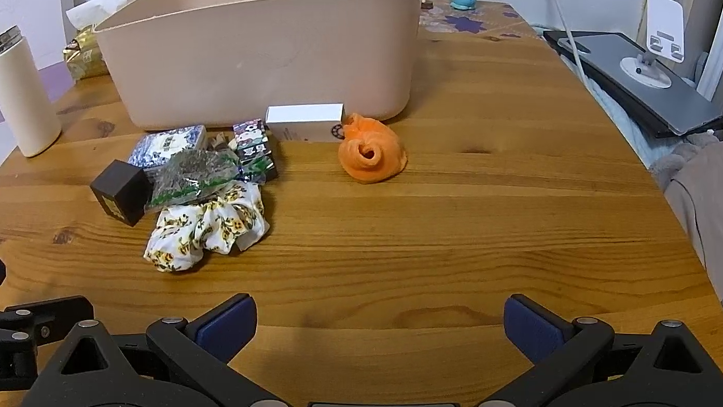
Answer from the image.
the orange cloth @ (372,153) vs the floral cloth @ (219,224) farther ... the orange cloth
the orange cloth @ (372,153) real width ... 4.9 centimetres
